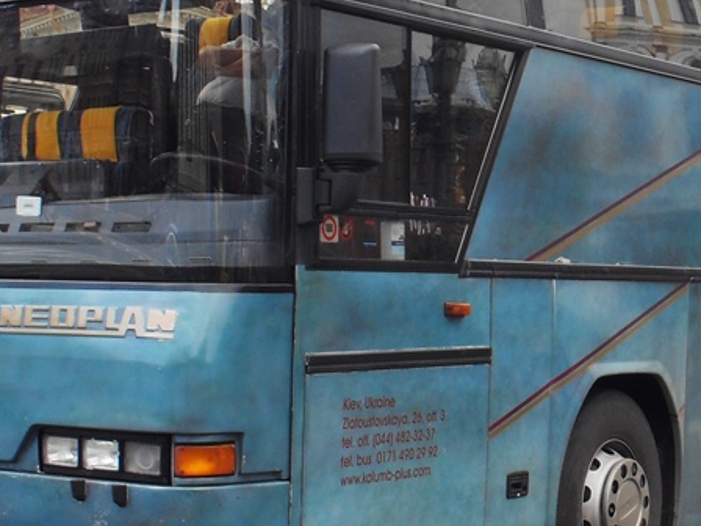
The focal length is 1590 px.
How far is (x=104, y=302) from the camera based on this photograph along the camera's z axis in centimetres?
571

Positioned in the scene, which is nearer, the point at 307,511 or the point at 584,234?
the point at 307,511

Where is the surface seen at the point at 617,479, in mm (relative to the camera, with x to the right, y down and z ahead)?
(1277, 1038, 7573)

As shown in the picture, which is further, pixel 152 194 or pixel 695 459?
pixel 695 459

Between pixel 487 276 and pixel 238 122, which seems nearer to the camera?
pixel 238 122

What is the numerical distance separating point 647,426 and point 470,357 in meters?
1.69

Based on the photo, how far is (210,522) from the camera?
5568 millimetres

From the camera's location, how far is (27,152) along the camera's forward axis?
6114mm

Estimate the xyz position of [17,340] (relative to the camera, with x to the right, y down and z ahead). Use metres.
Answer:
(-1.20, 0.28, 5.91)

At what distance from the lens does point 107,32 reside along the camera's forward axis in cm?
587

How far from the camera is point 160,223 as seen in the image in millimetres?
5710

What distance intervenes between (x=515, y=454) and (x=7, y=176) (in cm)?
244

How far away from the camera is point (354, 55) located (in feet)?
18.7

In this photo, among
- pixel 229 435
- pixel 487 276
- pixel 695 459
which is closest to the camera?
pixel 229 435

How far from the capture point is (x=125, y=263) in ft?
18.8

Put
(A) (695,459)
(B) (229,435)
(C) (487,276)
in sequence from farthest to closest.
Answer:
(A) (695,459), (C) (487,276), (B) (229,435)

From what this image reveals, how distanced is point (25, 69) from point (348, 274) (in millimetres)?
1447

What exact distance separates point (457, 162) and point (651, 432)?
7.24 feet

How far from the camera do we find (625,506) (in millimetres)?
7638

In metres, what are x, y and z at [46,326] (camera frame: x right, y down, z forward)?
(-1.09, 0.23, 5.83)

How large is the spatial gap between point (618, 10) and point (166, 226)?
305 cm

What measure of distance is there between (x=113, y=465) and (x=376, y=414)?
1.05 metres

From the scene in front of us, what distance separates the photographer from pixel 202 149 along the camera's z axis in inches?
224
